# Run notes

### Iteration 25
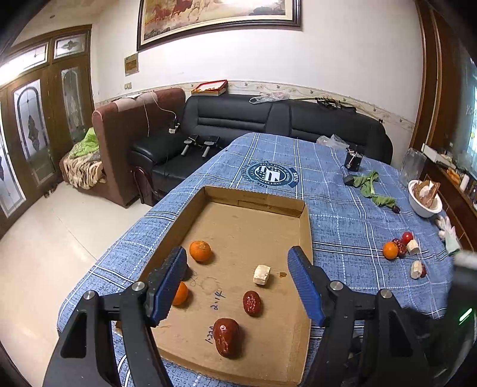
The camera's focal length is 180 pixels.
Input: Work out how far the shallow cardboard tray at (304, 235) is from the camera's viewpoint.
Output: 293 millimeters.
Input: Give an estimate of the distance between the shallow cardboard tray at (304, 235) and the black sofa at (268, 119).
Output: 1246 millimeters.
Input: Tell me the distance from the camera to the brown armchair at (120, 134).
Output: 1145 millimeters.

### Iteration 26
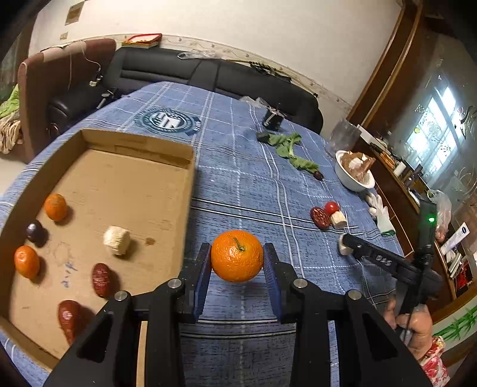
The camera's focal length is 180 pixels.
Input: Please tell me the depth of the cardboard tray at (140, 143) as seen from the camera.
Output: 238 millimeters.
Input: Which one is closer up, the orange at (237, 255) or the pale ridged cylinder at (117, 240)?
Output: The orange.
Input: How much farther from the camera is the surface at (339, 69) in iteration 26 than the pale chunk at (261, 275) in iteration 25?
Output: 907 millimeters.
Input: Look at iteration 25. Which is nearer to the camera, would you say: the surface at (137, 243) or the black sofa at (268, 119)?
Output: The surface at (137, 243).

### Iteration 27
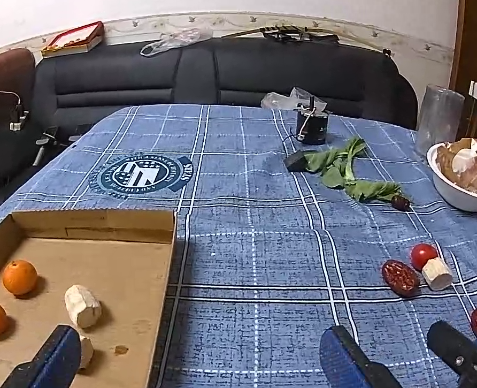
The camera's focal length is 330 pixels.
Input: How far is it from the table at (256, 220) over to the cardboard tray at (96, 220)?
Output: 182 millimeters.

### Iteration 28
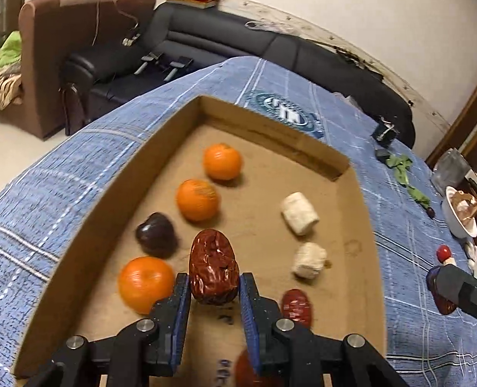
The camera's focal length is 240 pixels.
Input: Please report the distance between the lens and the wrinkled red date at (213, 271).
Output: 107 millimeters.

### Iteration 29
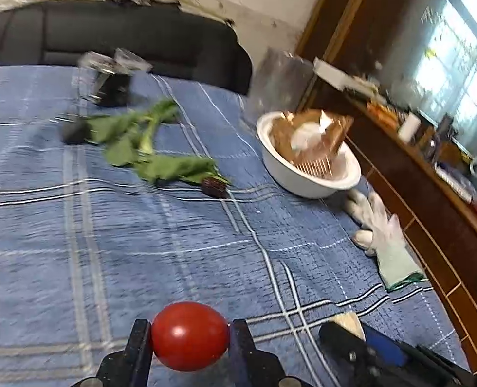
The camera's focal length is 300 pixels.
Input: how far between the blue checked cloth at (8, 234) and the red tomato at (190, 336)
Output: 174 millimeters.
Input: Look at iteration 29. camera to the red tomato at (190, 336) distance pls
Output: 105 millimeters.
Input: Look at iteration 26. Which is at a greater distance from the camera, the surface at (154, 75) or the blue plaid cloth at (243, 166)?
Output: The surface at (154, 75).

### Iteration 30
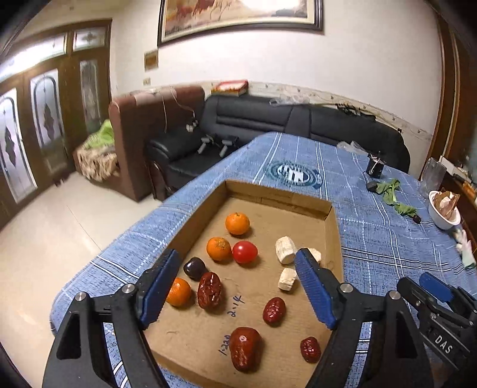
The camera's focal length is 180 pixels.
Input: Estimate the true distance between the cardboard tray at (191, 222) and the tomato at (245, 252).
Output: 88 millimeters.
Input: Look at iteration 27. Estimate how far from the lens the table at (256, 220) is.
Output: 389 millimeters.
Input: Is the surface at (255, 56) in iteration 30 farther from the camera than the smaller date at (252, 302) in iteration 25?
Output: Yes.
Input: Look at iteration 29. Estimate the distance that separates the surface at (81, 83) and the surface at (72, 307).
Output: 415 millimeters.
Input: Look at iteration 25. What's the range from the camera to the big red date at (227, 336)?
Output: 154 millimeters.
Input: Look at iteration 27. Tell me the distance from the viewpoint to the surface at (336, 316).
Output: 269 millimeters.
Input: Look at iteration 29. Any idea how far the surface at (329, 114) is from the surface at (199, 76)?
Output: 976 millimeters.
